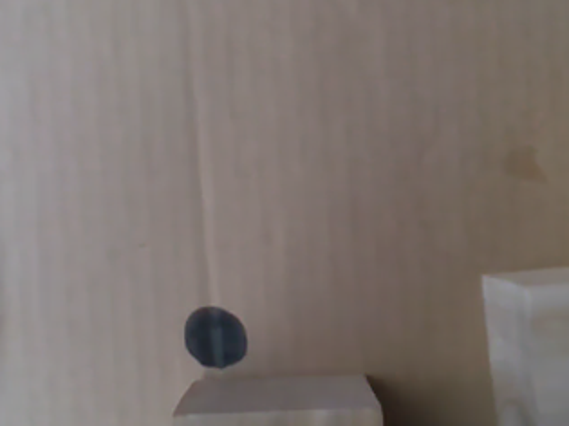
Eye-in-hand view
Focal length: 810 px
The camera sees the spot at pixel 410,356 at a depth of 0.282 m.
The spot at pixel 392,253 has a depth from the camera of 0.283 m.
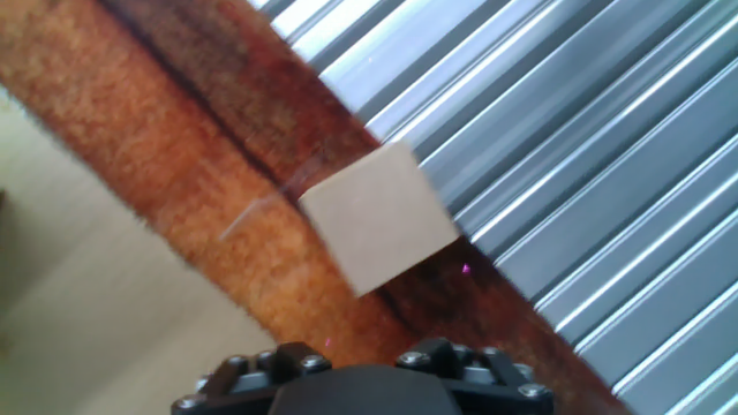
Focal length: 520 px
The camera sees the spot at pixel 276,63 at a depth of 0.307 m.
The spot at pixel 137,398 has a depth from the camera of 0.313 m.
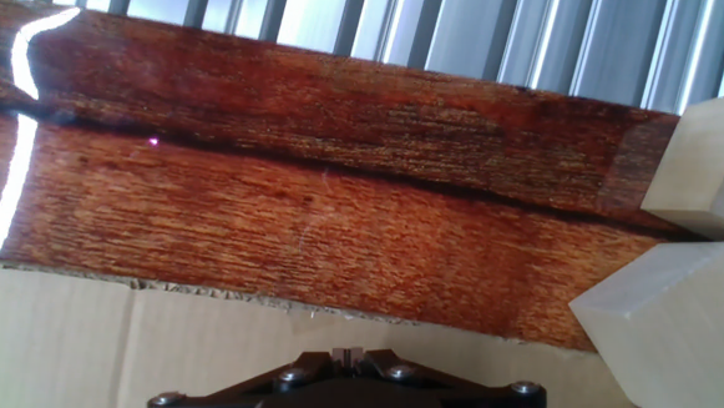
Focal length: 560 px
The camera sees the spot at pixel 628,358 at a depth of 0.264 m.
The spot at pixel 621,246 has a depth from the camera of 0.301 m.
